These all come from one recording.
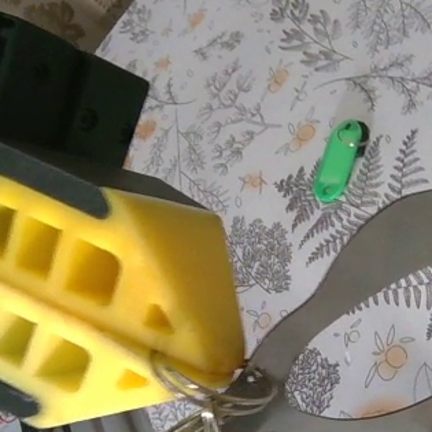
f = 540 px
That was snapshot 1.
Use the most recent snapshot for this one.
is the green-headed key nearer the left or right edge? Right.
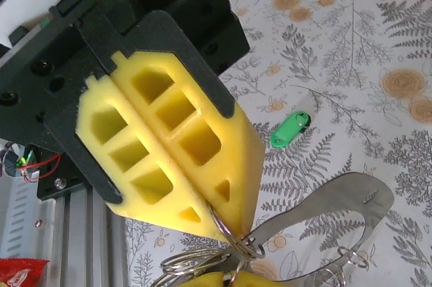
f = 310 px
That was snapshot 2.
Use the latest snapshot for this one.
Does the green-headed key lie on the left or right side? Right.
